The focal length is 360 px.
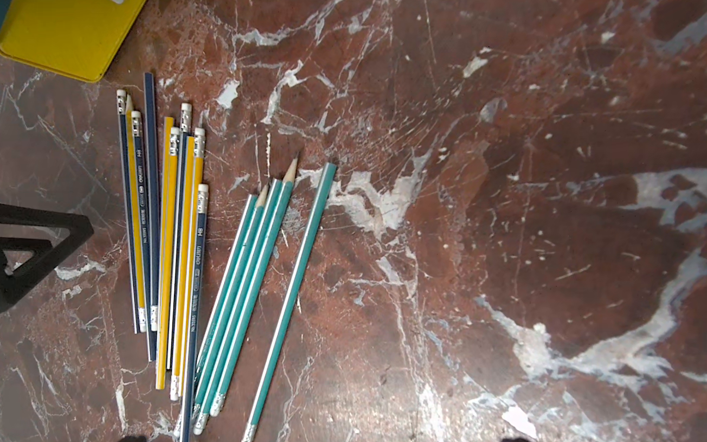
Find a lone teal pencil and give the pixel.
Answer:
(292, 298)

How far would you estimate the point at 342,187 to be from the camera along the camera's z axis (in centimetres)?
21.5

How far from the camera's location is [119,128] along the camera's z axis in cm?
29.0

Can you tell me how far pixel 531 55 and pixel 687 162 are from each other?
0.240ft

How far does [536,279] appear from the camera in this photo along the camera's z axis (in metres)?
0.176

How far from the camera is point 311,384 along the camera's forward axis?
0.734ft

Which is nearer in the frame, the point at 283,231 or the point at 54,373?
the point at 283,231

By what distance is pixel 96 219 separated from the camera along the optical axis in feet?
1.037

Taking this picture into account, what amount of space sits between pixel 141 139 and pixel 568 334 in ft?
1.021

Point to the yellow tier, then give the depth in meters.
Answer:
(78,0), 0.248 meters

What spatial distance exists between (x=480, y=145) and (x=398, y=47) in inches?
2.61

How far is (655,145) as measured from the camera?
0.160 metres

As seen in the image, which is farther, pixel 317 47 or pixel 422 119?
pixel 317 47

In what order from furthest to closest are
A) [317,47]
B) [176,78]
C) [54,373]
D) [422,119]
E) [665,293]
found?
[54,373] → [176,78] → [317,47] → [422,119] → [665,293]

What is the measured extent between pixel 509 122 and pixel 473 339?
99 mm

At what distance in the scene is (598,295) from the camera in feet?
0.547

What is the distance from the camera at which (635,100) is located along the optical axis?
0.163 m

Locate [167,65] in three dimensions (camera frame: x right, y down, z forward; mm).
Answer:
(-144, -111, 276)

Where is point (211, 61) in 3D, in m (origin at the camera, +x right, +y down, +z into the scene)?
(-0.102, -0.105, 0.257)
